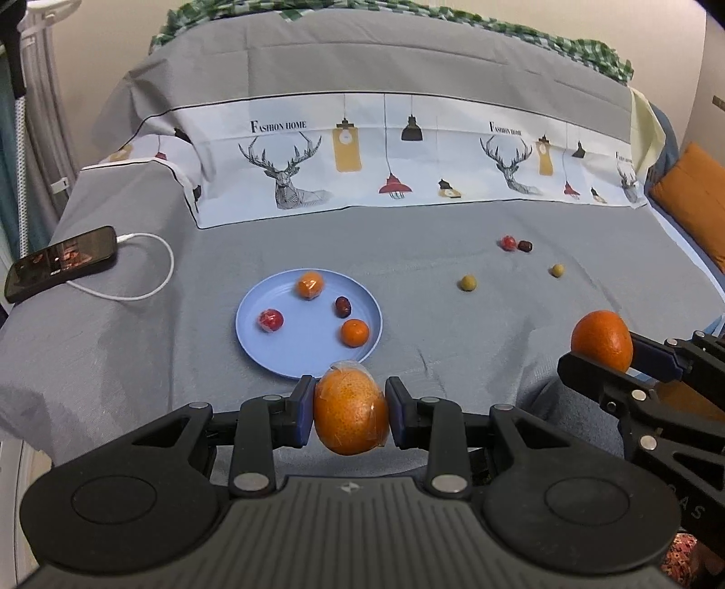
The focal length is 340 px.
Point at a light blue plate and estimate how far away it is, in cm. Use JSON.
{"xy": [306, 344], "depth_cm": 43.8}
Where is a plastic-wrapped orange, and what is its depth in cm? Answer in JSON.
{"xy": [311, 283], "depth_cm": 47.8}
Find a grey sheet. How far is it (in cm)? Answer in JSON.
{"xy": [89, 369], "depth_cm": 23.0}
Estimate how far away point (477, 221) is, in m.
0.688
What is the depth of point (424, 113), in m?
0.718
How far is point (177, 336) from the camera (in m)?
0.422
